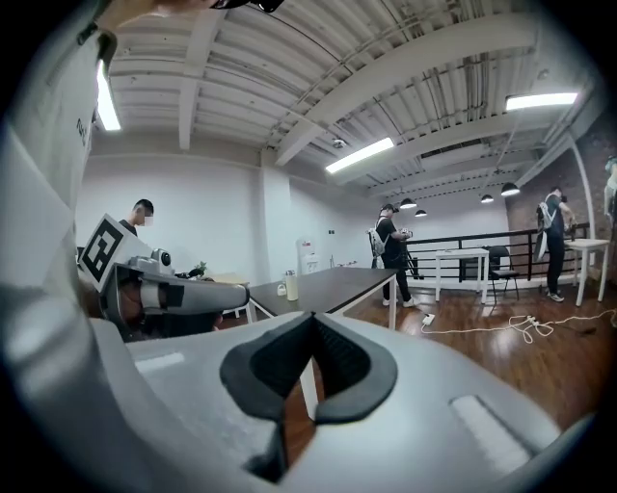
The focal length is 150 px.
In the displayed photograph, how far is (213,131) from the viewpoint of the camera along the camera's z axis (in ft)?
5.246

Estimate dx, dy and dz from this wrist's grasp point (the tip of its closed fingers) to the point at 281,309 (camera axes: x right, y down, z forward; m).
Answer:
(-0.144, 0.266, 0.547)

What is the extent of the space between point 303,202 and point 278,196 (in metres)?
0.724

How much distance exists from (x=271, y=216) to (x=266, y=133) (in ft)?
4.396

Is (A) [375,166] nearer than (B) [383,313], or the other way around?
(B) [383,313]

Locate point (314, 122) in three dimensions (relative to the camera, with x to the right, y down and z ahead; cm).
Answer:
(2.4, -140.4, 141.6)

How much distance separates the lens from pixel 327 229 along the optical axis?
3.364 m

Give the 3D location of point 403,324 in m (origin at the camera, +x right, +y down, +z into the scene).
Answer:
(1.039, 0.930, 1.388)

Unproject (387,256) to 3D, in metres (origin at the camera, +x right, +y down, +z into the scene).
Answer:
(0.988, 0.181, 1.813)

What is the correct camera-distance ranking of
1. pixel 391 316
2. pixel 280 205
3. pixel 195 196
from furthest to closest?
pixel 280 205
pixel 195 196
pixel 391 316

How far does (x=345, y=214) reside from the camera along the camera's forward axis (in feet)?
12.610

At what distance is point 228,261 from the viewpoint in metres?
1.984

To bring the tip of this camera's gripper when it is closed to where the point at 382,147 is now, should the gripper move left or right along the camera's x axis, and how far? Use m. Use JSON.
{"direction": "right", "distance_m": 0.946}

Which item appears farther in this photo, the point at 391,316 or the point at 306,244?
the point at 306,244

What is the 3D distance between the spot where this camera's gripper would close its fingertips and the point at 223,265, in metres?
2.264

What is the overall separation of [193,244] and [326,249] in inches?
100.37

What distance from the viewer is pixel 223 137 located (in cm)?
177.6

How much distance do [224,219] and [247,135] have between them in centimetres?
137.4

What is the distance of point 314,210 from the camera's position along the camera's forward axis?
3157mm

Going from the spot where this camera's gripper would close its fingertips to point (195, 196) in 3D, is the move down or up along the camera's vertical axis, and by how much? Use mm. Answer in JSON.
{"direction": "up", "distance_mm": 708}

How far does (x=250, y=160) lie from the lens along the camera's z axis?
2.165 m

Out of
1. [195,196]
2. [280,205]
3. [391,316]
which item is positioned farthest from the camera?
[280,205]

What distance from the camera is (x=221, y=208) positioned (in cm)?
194.0

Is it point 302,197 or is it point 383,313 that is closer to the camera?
point 383,313

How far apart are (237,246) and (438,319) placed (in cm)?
286.5

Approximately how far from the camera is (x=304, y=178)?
2.897m

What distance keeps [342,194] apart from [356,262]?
75.50 inches
